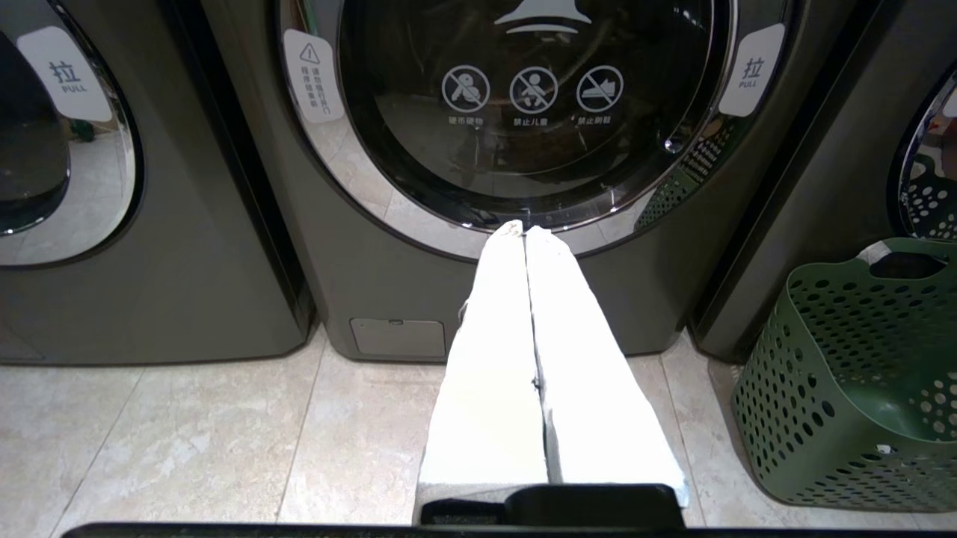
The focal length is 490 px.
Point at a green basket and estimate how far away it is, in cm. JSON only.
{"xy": [875, 439], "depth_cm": 55.2}
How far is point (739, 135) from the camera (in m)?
0.58
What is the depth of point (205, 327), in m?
0.84
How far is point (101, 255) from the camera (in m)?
0.71
